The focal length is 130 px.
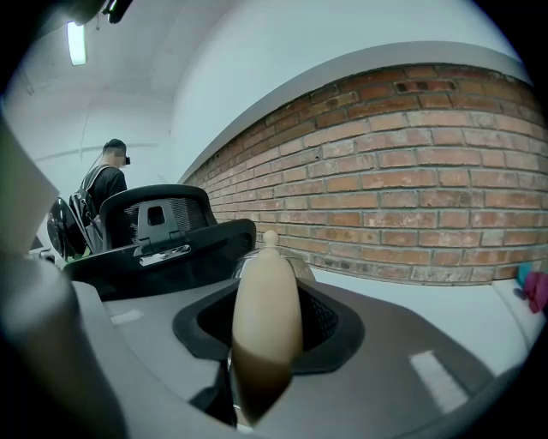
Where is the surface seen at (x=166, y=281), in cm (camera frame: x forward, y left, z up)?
(21.0, 22.4, -14.0)

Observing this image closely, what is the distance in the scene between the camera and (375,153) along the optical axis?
0.31 metres

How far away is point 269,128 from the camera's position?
55.1 centimetres

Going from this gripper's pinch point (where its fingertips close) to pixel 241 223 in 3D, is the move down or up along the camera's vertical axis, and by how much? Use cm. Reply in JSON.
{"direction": "up", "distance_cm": 3.0}

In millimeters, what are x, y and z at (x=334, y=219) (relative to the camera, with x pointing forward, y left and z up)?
(436, -218, -15)

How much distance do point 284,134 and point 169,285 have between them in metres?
0.64

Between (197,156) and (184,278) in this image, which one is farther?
(197,156)

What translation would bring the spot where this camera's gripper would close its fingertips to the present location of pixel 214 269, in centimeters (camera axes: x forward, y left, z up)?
(20.6, 14.8, -9.2)

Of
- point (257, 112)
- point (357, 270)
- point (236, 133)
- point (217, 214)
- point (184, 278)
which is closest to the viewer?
point (184, 278)

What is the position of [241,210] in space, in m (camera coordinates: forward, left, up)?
(0.786, 0.192, 0.028)

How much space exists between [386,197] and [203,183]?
1329 millimetres

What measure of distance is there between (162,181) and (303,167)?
87.03 inches

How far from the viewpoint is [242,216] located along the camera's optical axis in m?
0.79

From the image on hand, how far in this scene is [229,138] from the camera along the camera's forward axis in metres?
0.67

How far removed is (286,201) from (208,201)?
1.051ft

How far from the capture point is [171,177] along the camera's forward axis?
1.70 meters

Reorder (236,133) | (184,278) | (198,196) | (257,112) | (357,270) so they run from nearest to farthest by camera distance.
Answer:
(184,278) < (198,196) < (357,270) < (257,112) < (236,133)

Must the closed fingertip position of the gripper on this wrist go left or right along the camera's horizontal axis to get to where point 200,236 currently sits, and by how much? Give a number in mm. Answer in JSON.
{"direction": "left", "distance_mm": 139}

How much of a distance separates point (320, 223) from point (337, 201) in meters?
0.10

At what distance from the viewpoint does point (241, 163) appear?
0.72 meters

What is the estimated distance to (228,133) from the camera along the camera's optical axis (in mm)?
605

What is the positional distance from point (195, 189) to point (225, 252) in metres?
0.18

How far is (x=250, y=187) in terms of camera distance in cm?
70.0

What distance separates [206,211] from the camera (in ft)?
1.17

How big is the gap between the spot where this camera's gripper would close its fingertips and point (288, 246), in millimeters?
500

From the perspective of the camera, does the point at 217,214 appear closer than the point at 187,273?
No

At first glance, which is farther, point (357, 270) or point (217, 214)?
point (217, 214)
